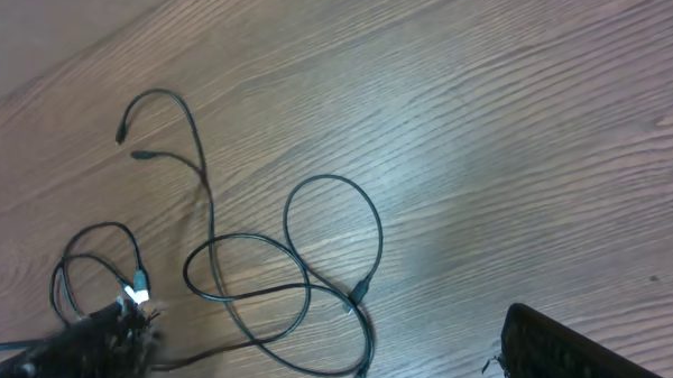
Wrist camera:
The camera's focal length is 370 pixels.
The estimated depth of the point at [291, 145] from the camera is 17.6 inches.
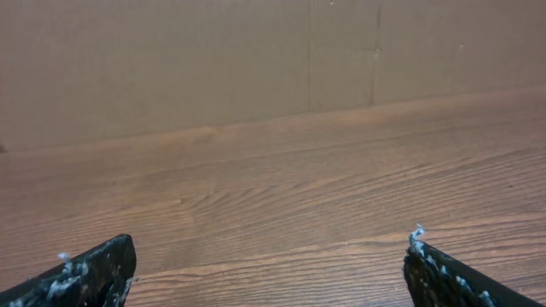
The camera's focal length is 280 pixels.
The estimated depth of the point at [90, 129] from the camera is 23.0 inches.
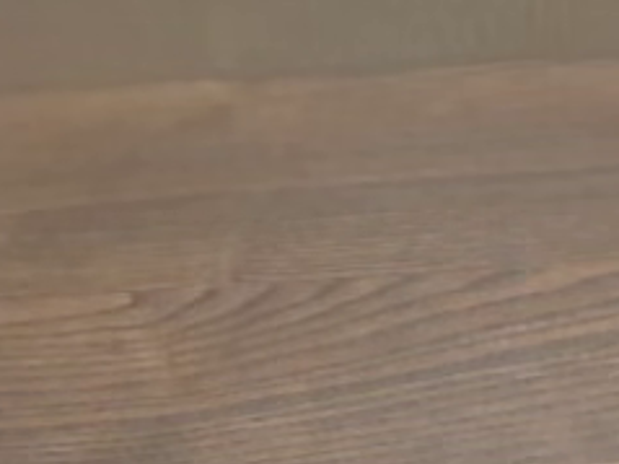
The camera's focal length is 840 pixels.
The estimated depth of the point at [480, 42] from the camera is 23.8 inches.
